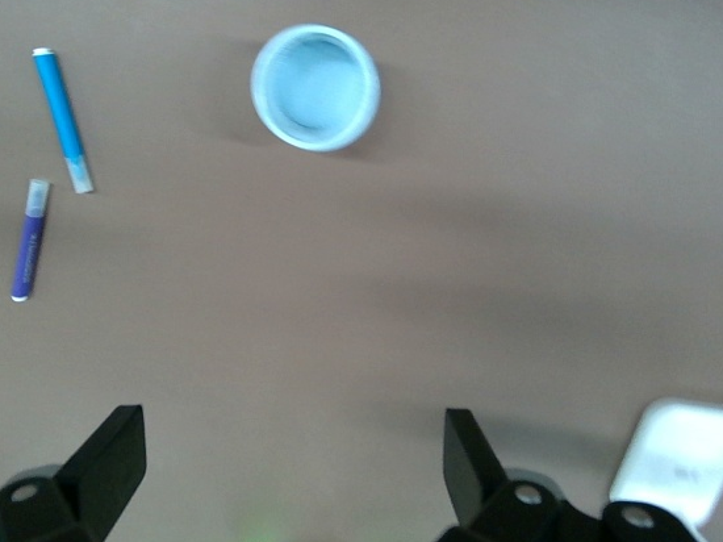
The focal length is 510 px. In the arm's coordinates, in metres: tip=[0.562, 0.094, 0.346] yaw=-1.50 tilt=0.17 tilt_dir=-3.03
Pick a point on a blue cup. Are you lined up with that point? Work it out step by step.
Blue cup: pixel (316, 87)
Where the gripper would land: (316, 196)
Error right in the picture ≈ 0.002 m
Error up in the picture ≈ 0.102 m
Picture right, in the arm's axes = (cos(yaw), sin(yaw)) = (cos(-1.50), sin(-1.50)) = (0.071, -0.997)
Picture up, in the arm's axes = (-sin(yaw), cos(yaw)) = (0.997, 0.071)
Move = error right * picture right + error up * picture up = 0.002 * (0.071, -0.997) + 0.102 * (0.997, 0.071) = (0.102, 0.005) m
Target = tip + move = (0.562, 0.094) + (0.102, 0.005) = (0.664, 0.099) m
Distance to move = sqrt(0.102^2 + 0.005^2) = 0.102 m
Lined up (within 0.02 m)? 0.102 >= 0.02, so no
